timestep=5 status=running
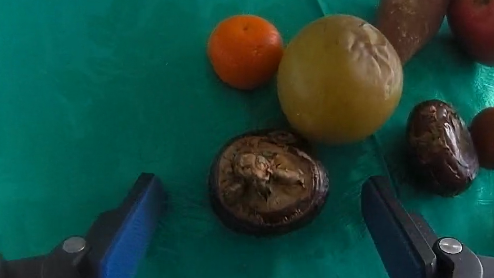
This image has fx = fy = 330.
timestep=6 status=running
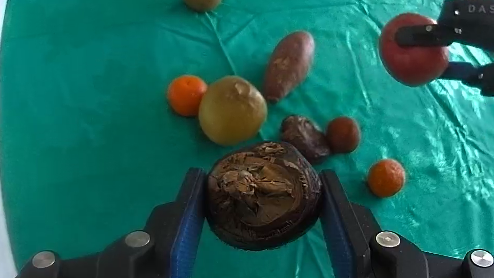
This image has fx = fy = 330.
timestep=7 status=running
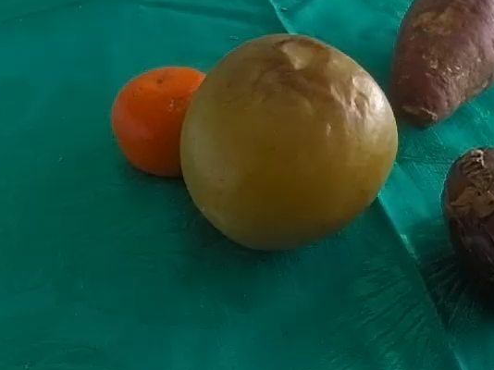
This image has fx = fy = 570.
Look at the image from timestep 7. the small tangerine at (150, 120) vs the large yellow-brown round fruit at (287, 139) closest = the large yellow-brown round fruit
